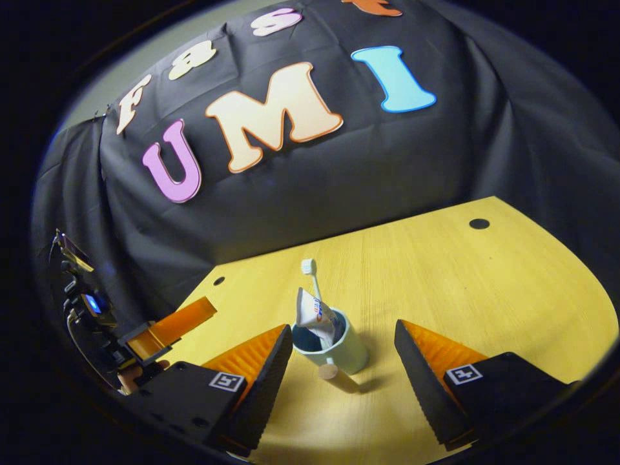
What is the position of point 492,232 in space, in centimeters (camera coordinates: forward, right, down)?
(30.6, 37.6, -0.4)

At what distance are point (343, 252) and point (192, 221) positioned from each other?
604 millimetres

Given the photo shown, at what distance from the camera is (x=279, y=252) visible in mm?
699

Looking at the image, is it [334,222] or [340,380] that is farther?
[334,222]

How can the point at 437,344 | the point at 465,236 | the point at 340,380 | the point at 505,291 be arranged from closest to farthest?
the point at 437,344, the point at 340,380, the point at 505,291, the point at 465,236

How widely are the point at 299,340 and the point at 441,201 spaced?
57.7 cm

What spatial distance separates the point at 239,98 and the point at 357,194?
1.769ft

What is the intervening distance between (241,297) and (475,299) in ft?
1.776

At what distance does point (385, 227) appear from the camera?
539mm

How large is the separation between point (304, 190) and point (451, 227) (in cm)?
42.2

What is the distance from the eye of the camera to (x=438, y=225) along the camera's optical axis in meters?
0.430

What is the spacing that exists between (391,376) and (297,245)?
1.810 ft

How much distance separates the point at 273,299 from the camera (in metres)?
0.458

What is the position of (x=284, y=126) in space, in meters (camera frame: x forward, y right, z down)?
(0.542, -0.087, -0.356)

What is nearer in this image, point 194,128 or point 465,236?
point 465,236

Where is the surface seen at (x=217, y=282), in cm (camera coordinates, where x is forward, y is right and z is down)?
(69.1, -34.6, 20.3)

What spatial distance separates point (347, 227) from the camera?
0.627 meters

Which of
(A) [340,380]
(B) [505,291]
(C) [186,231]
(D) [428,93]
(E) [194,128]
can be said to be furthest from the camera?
(C) [186,231]

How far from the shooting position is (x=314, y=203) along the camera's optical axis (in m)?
0.618

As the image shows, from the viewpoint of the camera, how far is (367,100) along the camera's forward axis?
1.511 ft

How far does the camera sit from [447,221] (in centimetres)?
42.5

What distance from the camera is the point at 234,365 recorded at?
0.085m

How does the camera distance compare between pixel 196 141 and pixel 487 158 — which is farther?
pixel 196 141
